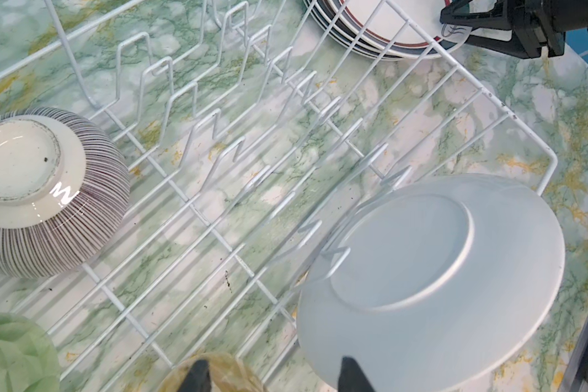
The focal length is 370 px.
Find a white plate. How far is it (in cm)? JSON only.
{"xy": [435, 297], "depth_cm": 20.1}
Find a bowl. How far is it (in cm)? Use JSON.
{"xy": [38, 173], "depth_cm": 21.9}
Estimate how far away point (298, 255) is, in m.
0.326
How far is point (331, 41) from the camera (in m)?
0.418
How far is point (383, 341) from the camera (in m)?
0.204
